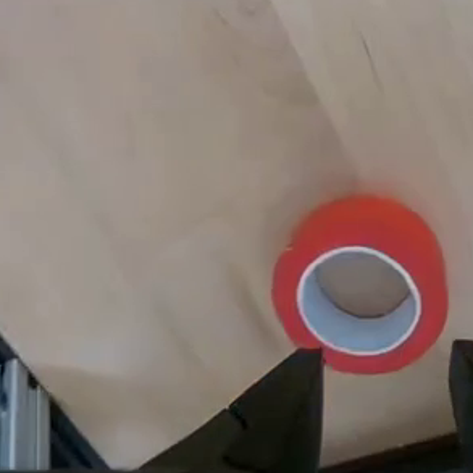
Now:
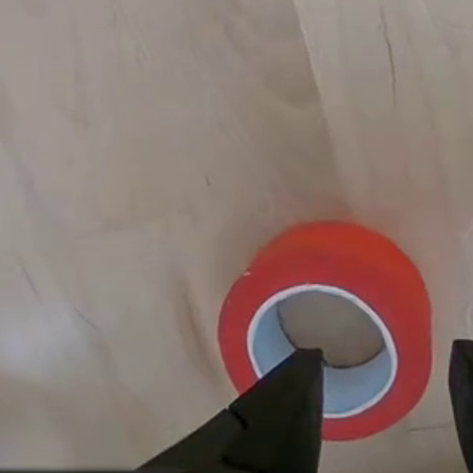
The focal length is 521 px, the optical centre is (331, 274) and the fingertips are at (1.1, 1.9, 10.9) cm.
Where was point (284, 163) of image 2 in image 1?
[301, 155]
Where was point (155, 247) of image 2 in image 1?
[209, 245]
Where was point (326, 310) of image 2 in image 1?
[357, 267]
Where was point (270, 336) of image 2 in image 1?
[315, 297]
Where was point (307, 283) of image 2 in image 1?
[337, 248]
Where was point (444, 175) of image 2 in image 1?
[432, 140]
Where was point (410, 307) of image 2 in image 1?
[425, 254]
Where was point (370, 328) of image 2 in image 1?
[395, 276]
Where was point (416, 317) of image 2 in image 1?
[431, 262]
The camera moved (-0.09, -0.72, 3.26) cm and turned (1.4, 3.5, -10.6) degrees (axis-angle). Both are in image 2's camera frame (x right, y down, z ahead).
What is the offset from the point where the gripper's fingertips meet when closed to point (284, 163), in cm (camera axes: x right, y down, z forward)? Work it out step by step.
Same point in image 1: (301, 155)
Lens distortion: small
Corrected for the turn = (301, 155) rotated by (-1.4, -3.5, 10.6) degrees = (291, 161)
Parallax in x = 291 − 284 = 7 px, too small to triangulate
Depth by eye ≈ 14.5 cm
Right of the camera = (x − centre x) × depth / focal length = (284 − 331) × 14.5 / 521 = -1.3 cm
Down from the camera = (y − centre y) × depth / focal length = (163 − 274) × 14.5 / 521 = -3.1 cm
Offset = (right, down, depth) − fingertips = (-1.3, -3.1, 14.5) − (1.1, 1.9, 10.9) = (-2.4, -5.0, 3.6) cm
Between the fingers? no
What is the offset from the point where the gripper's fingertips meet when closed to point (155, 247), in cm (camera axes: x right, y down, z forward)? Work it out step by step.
Same point in image 1: (209, 245)
Lens distortion: small
Corrected for the turn = (209, 245) rotated by (-1.4, -3.5, 10.6) degrees = (182, 232)
Parallax in x = 182 − 155 = 27 px
Pixels from centre = 182 − 331 = -149 px
Depth = (focal length × move right − pixels from centre × move ahead) / parallax = (521 × (-0.09) − (-149) × 3.26) / 27 = (-46.89 − (-485.74)) / 27 = 438.85 / 27 = 16.3 cm
Right of the camera = (x − centre x) × depth / focal length = (155 − 331) × 16.3 / 521 = -5.5 cm
Down from the camera = (y − centre y) × depth / focal length = (247 − 274) × 16.3 / 521 = -0.8 cm
Offset = (right, down, depth) − fingertips = (-5.5, -0.8, 16.3) − (1.1, 1.9, 10.9) = (-6.6, -2.7, 5.4) cm
Between the fingers? no
